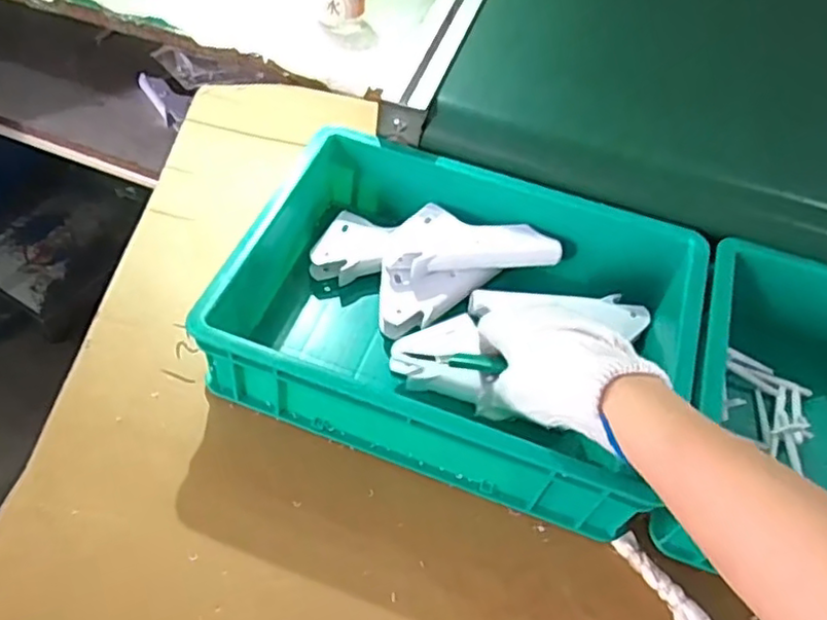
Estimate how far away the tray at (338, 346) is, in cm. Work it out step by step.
Edges: (235, 247), (685, 395)
True size ≈ 38.2 cm
Size in pixels = √((685 - 235)² + (395 - 247)²) = 474 px
Focal length ≈ 680 px
Depth = focal length × true size / size in pixels = 680 × 38.2 / 474 = 54.8 cm
